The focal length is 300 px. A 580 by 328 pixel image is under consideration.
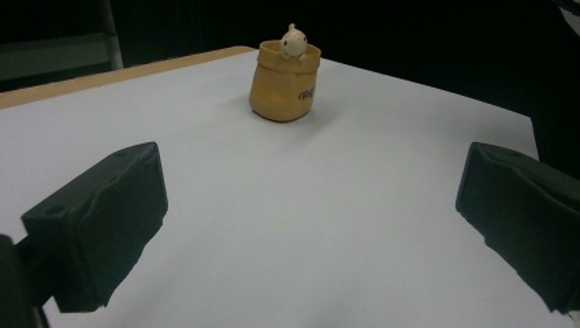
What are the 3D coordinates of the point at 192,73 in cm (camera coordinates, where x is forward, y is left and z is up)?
(46.2, 15.1, 14.1)

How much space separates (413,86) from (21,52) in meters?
1.659

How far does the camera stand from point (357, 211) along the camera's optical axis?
9.38 inches

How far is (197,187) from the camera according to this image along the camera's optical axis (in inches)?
9.38

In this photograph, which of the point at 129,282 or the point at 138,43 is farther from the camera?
the point at 138,43

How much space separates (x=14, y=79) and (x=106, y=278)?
5.917ft

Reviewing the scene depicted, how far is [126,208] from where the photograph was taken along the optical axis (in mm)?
64

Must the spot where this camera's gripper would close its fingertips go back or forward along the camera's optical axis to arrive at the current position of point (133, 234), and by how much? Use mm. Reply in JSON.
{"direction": "back", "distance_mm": 47}

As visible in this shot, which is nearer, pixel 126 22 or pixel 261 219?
pixel 261 219

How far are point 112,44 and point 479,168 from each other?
6.204 feet

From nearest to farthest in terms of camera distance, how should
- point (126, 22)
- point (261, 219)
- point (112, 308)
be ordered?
1. point (112, 308)
2. point (261, 219)
3. point (126, 22)

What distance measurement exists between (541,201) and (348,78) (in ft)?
1.657

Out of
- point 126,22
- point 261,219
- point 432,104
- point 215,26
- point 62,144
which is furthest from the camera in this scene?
point 126,22

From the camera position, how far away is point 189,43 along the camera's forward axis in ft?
5.307

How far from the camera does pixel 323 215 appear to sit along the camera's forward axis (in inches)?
9.03

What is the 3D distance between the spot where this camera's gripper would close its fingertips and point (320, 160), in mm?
183

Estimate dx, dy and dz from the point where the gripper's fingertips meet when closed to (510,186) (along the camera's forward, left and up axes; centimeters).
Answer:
(-4.0, -4.4, 0.1)

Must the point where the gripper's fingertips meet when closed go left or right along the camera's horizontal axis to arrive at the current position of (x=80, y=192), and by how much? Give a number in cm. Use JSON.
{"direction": "left", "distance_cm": 5.0}

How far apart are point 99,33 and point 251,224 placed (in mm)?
1792

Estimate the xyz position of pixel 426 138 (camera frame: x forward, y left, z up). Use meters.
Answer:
(0.365, -0.170, 0.030)

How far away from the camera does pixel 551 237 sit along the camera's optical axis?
0.211ft

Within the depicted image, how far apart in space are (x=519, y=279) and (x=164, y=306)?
0.740 feet

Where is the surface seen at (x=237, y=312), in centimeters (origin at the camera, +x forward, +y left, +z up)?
(15.8, 2.7, -8.0)

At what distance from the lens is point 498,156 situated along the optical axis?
0.251ft

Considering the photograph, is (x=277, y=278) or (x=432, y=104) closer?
(x=277, y=278)

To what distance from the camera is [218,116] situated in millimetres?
347

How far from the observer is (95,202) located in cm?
5.5
